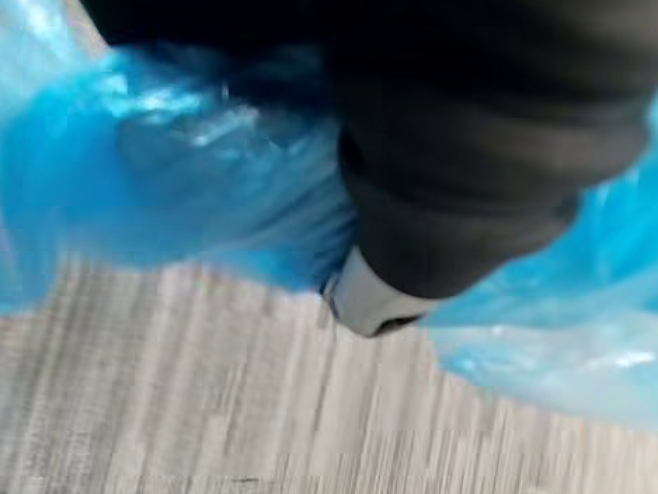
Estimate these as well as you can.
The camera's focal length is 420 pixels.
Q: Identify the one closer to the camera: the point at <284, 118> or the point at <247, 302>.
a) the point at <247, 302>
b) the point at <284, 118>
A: b
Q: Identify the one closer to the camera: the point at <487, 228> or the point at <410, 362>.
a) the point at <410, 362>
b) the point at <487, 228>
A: b
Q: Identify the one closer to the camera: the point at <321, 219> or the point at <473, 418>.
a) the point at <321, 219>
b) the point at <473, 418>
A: a
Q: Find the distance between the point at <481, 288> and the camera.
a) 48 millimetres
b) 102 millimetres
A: b
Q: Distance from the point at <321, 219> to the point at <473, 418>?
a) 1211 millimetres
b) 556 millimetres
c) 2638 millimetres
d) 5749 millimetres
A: a
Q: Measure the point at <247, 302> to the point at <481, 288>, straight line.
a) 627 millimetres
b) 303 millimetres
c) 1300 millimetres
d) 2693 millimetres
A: a
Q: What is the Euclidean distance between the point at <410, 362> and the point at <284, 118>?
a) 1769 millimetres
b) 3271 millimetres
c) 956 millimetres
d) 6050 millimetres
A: c
